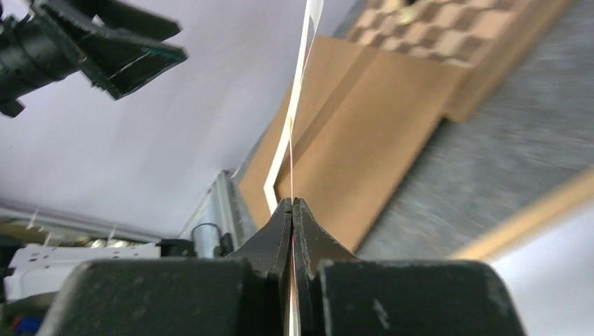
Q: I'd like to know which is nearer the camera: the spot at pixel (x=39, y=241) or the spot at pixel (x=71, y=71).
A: The spot at pixel (x=71, y=71)
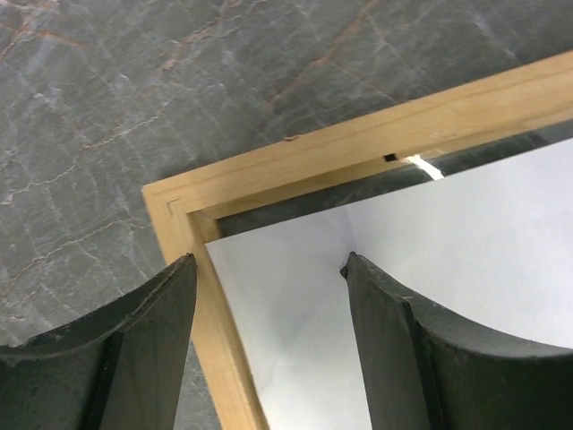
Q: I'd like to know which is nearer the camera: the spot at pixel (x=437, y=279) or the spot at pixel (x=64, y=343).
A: The spot at pixel (x=64, y=343)
